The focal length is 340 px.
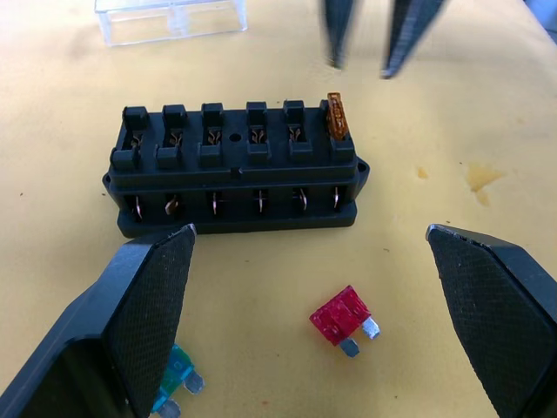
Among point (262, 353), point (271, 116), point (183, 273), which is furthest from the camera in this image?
point (271, 116)

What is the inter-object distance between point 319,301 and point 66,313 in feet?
0.283

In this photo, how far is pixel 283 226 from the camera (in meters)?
0.144

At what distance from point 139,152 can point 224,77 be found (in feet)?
0.307

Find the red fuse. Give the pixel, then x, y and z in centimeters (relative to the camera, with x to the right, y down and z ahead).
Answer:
(345,315), at (2.4, 3.8, 12.0)

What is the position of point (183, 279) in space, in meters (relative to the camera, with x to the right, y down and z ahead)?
(-0.025, 0.020, 0.092)

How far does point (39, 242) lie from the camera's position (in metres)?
0.143

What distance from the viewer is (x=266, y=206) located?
143 mm

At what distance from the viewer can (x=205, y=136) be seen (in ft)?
0.469

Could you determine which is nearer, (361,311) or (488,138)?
(361,311)

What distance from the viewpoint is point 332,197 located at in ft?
0.459

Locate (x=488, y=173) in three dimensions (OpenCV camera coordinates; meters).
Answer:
(0.101, -0.015, 0.162)

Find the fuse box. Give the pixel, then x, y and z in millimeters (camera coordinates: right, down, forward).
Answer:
(236, 171), at (-15, -13, 132)

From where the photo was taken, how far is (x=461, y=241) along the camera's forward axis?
8.5cm

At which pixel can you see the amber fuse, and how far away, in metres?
(338, 117), 0.136 metres

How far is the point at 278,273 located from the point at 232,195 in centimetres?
3.5

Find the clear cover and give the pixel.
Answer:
(169, 17)

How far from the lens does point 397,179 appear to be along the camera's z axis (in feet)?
0.529

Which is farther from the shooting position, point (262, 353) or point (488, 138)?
point (488, 138)

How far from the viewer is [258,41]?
0.232m

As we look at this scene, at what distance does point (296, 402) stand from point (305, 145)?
0.287ft
